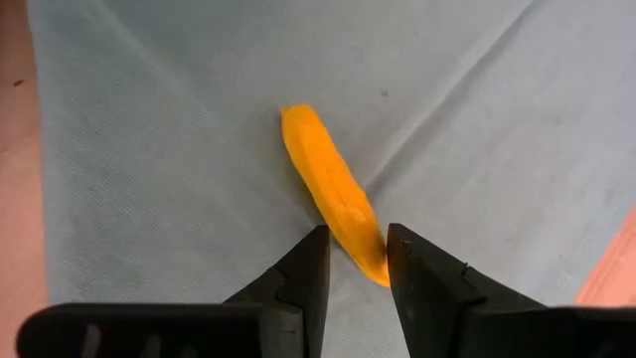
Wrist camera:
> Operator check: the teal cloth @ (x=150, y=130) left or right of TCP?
That's left.
